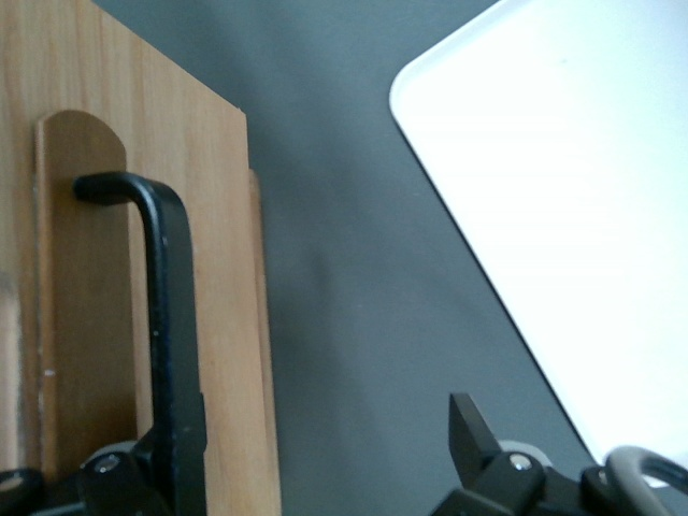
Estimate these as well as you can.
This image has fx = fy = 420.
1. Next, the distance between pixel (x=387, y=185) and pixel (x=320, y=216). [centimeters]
Roughly 7.1 centimeters.
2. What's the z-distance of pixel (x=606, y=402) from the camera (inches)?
Roughly 12.6 inches.
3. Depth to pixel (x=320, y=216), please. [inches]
Roughly 15.8 inches.
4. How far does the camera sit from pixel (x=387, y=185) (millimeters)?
Roughly 381 millimeters.
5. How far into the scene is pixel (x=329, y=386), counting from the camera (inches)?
Roughly 15.6 inches.
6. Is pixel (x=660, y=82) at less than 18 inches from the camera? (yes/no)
Yes.
